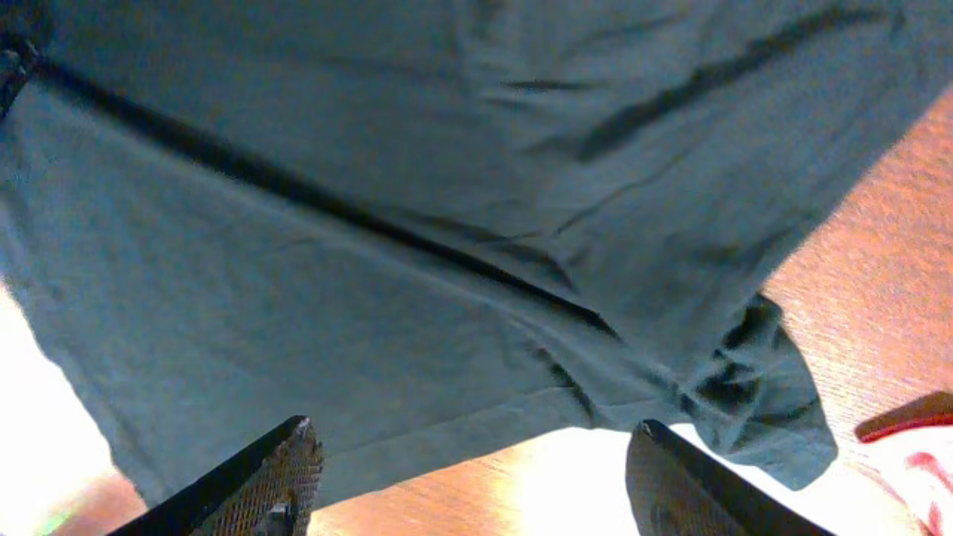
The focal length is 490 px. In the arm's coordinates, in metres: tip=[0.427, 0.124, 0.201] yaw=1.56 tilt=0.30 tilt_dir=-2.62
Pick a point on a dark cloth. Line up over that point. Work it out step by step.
Dark cloth: at (419, 221)
Where the gripper would land: (527, 268)
Error right in the image ~ -0.067 m
Error up in the image ~ 0.028 m
Image right, in the arm's axes = (cos(yaw), sin(yaw)) = (cos(1.56), sin(1.56)) = (0.011, 1.000)
Image up, in the arm's axes = (-sin(yaw), cos(yaw)) = (-1.000, 0.011)
Move = error right * image right + error up * image up = -0.067 * (0.011, 1.000) + 0.028 * (-1.000, 0.011) = (-0.029, -0.067) m
Target = tip + move = (0.427, 0.124) + (-0.029, -0.067) = (0.398, 0.057) m
Distance to move = sqrt((-0.029)**2 + (-0.067)**2) = 0.073 m
Lined up before moving (within 0.02 m)? 0.073 >= 0.02, so no
